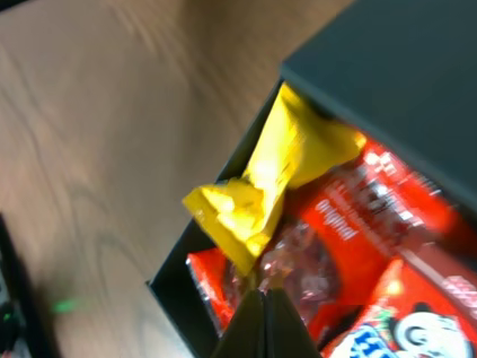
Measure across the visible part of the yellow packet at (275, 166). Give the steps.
Physical size: about 10.1 cm
Endpoints: (211, 236), (321, 118)
Size in pixels = sqrt((321 - 211)^2 + (236 - 118)^2) = 161 px
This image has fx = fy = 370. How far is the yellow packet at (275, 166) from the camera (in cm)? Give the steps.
Depth = focal length * physical size / size in pixels = 370 * 10.1 / 161 = 23.2 cm
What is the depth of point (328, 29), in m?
0.22
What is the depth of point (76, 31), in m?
0.53
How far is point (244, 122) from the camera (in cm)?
33.8
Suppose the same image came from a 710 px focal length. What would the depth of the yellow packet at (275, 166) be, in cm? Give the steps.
Depth = focal length * physical size / size in pixels = 710 * 10.1 / 161 = 44.5 cm
